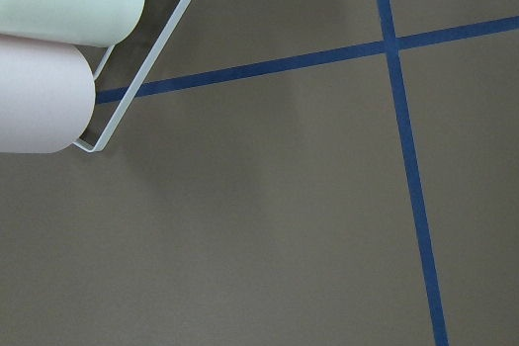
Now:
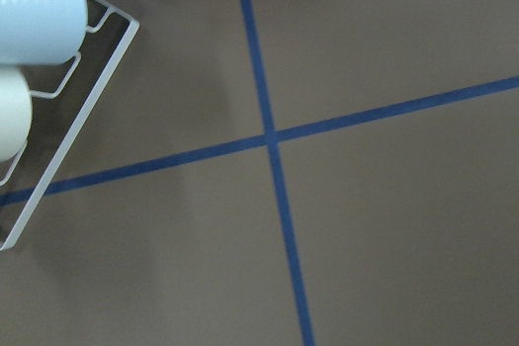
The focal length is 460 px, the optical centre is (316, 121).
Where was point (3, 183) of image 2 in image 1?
[95, 78]
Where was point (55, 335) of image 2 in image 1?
[148, 246]
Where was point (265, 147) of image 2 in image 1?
[384, 55]
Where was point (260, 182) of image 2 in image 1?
[376, 94]
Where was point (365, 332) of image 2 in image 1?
[483, 260]
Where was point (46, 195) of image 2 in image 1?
[138, 97]
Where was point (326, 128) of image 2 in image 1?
[454, 36]
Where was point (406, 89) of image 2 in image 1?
out of view
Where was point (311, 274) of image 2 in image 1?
[428, 196]
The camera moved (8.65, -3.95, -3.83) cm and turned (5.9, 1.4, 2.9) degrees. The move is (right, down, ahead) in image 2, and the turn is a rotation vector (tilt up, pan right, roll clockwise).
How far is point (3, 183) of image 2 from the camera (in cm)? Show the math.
Same point in image 1: (95, 78)
Lens distortion: small
Corrected for the turn = (95, 78) rotated by (-5.9, -1.4, -2.9) degrees = (81, 137)
Shift in x = 81 − 3 = 78 px
Pixels from centre = 81 − 316 = -235 px
Depth = (focal length × move right − pixels from centre × move ahead) / shift = (460 × 8.65 − (-235) × (-3.83)) / 78 = (3979 − 900.05) / 78 = 3078.95 / 78 = 39.5 cm
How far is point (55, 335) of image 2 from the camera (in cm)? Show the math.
Same point in image 1: (148, 246)
Lens distortion: small
Corrected for the turn = (148, 246) rotated by (-5.9, -1.4, -2.9) degrees = (137, 309)
Shift in x = 137 − 55 = 82 px
Pixels from centre = 137 − 316 = -179 px
Depth = (focal length × move right − pixels from centre × move ahead) / shift = (460 × 8.65 − (-179) × (-3.83)) / 82 = (3979 − 685.57) / 82 = 3293.43 / 82 = 40.2 cm
